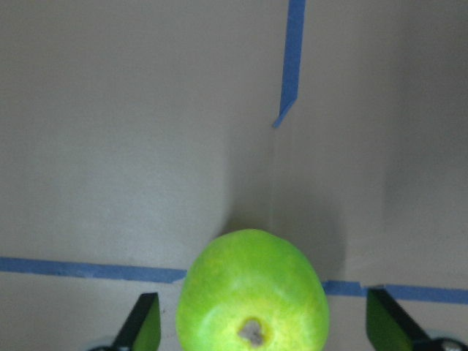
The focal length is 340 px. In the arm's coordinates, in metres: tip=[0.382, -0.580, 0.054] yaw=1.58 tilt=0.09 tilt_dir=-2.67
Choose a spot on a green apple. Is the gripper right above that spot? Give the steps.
Green apple: at (253, 292)
Spot straight below the gripper: (260, 297)
Offset right in the picture ≈ -0.004 m
Offset up in the picture ≈ 0.005 m
Picture right, in the arm's axes = (cos(yaw), sin(yaw)) = (cos(1.58), sin(1.58)) = (-0.009, 1.000)
Picture up, in the arm's axes = (-sin(yaw), cos(yaw)) = (-1.000, -0.009)
Move = offset right × picture right + offset up × picture up = -0.004 × (-0.009, 1.000) + 0.005 × (-1.000, -0.009) = (-0.005, -0.004) m
Target = tip + move = (0.382, -0.580) + (-0.005, -0.004) = (0.377, -0.584) m
Length of the move = √((-0.005)² + (-0.004)²) = 0.006 m
Lined up (within 0.02 m)? 0.006 < 0.02, so yes
